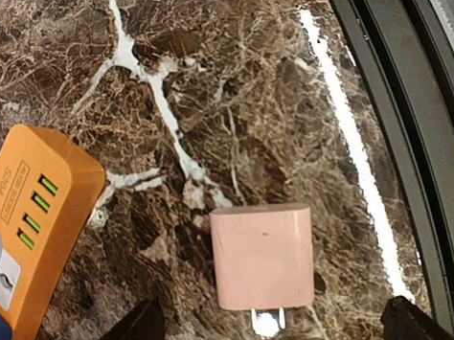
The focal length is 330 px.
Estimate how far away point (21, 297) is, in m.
0.119
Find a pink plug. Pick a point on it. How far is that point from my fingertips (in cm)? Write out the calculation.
Where the fingertips would meet: pixel (277, 318), depth ≈ 9.2 cm
Pink plug: pixel (263, 261), depth ≈ 12.6 cm
Ahead = object depth − fingertip depth = 12.6 − 9.2 = 3.4 cm
Right of the fingertips ≈ -0.5 cm
Down from the fingertips ≈ -0.7 cm
Total distance = √(ahead² + right² + down²) = √(3.4² + (-0.5)² + (-0.7)²) = 3.5 cm
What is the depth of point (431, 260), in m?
0.152
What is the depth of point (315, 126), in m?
0.157
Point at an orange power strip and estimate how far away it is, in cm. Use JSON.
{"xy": [44, 188], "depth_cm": 12.4}
